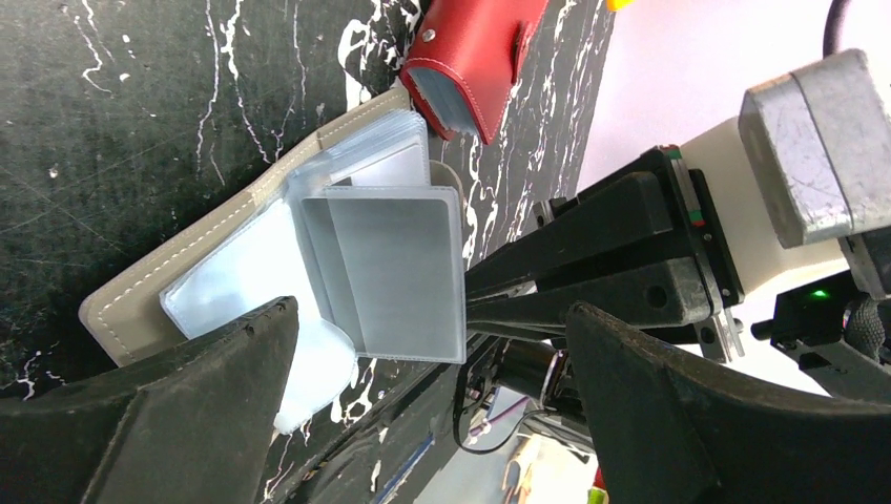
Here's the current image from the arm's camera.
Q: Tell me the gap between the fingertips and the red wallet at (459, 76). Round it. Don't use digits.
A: eleven centimetres
